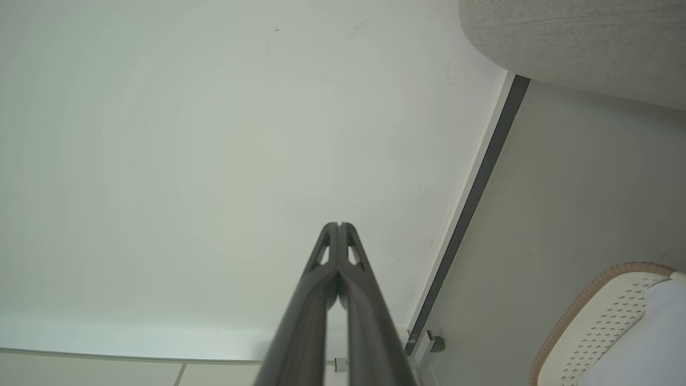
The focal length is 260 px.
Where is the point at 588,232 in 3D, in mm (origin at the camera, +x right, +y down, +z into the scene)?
(458, 36, 468)

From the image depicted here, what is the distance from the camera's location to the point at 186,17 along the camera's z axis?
0.510 metres

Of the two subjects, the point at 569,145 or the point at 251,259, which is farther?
the point at 251,259

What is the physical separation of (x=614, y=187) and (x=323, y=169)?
0.591 metres

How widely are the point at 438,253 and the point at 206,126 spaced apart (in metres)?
0.784

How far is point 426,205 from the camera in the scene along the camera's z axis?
2.598ft

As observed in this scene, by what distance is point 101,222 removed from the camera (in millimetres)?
733

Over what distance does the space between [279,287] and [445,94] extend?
0.791 m

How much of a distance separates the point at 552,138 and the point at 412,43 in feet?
1.204

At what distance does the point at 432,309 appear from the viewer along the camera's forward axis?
3.419 ft

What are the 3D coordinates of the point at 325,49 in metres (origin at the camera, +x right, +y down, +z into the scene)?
(-0.034, -0.351, 0.558)

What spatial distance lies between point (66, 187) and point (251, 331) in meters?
0.764

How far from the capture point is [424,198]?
2.554 feet

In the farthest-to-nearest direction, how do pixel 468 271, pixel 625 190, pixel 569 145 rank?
1. pixel 468 271
2. pixel 569 145
3. pixel 625 190

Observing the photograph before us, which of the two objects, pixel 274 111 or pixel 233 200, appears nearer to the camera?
pixel 274 111

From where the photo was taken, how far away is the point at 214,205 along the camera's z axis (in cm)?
74.3

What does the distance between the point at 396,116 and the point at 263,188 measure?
0.398 meters

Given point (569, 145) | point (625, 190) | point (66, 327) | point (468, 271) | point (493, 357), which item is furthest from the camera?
point (66, 327)

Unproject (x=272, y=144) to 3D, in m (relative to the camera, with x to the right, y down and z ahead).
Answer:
(-0.174, -0.174, 0.663)

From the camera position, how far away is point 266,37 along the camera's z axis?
540 millimetres

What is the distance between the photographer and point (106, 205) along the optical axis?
27.88 inches

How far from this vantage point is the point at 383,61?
57.8 centimetres

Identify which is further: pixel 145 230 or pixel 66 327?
pixel 66 327
